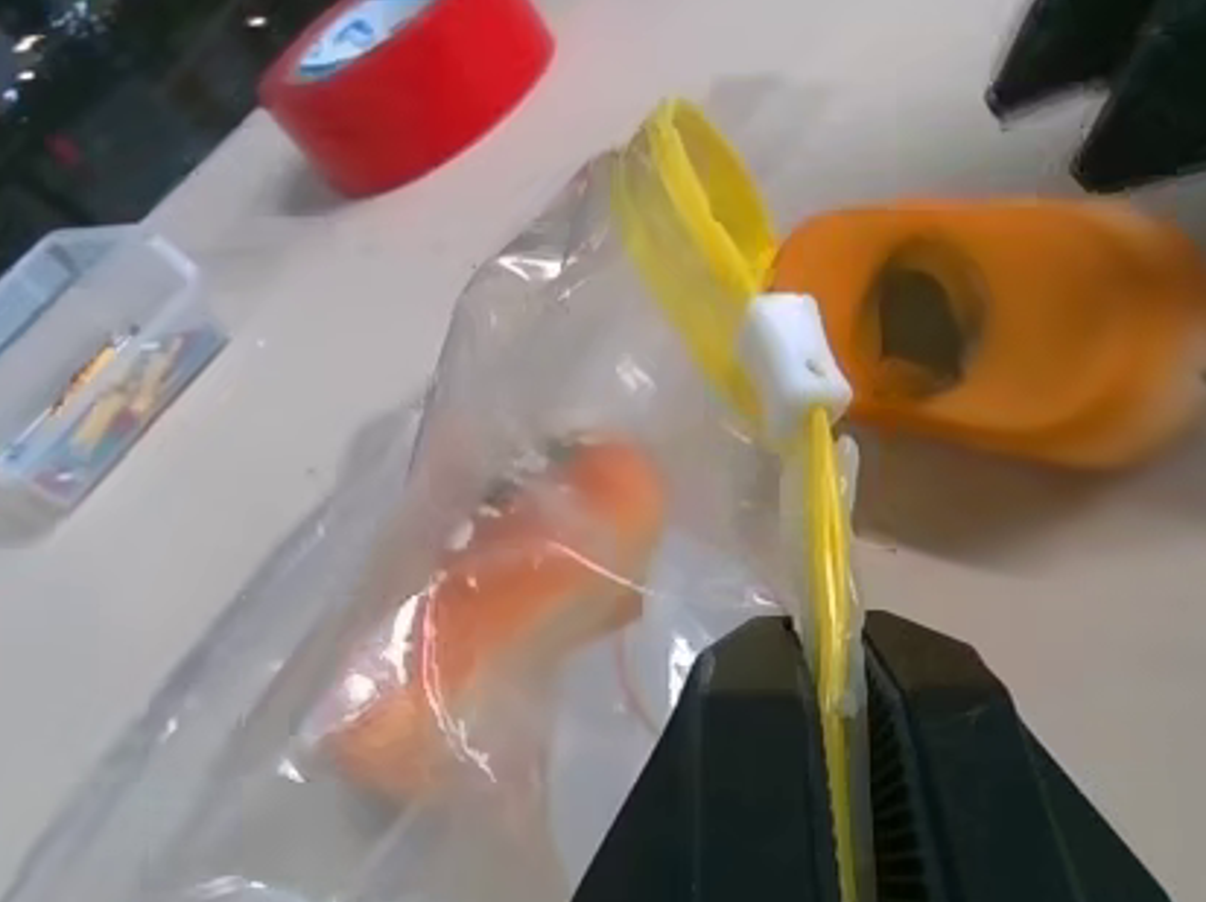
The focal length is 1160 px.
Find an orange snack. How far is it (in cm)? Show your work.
Location: (1023, 328)
Edge pixels: (998, 202), (998, 451)
Apparent span = 451 - 202 = 249 px
Physical span ~ 3.7 cm
Distance = focal length * physical span / apparent span = 1160 * 3.7 / 249 = 17.2 cm
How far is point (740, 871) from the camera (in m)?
0.065
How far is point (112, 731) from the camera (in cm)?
27.5
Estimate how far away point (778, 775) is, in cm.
7.1
